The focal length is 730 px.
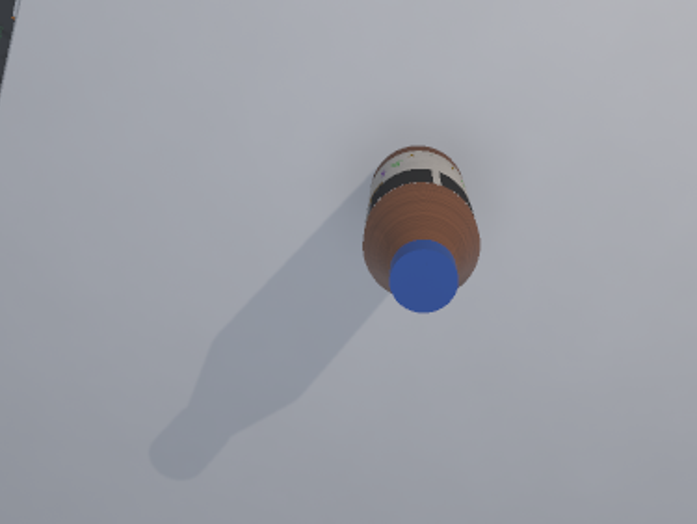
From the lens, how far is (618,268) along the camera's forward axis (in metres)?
0.460

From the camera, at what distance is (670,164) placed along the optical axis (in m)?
0.434

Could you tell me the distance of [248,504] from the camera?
0.546 m

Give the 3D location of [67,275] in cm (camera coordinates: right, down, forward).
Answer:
(-18.3, 0.9, 48.8)

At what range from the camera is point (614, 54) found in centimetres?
41.4

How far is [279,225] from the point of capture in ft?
1.528

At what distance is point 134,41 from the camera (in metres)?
0.431

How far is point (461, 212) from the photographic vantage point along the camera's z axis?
0.345 meters

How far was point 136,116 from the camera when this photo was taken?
17.60 inches

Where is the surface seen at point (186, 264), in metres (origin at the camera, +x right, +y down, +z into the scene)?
(-0.104, 0.002, 0.480)

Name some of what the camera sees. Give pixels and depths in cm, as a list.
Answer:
- bottle [420,229]: 33.0 cm
